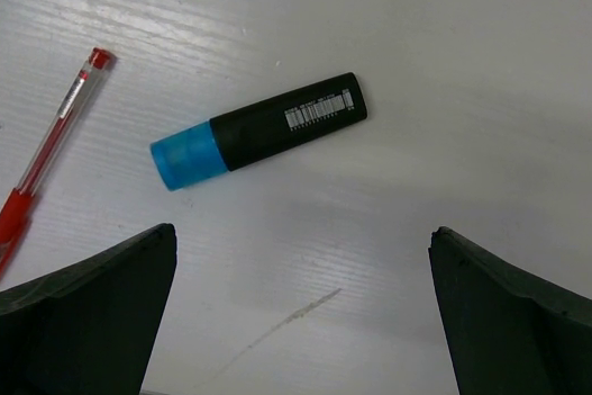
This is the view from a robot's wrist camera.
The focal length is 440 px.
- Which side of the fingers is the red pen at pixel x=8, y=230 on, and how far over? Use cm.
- Left by 15.5 cm.
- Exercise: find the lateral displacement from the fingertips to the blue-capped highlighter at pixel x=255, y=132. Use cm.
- Left by 2.5 cm.
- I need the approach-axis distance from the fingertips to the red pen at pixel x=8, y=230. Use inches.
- 1.7 in.
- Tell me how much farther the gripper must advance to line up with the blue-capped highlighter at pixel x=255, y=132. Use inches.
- 2.8 in.
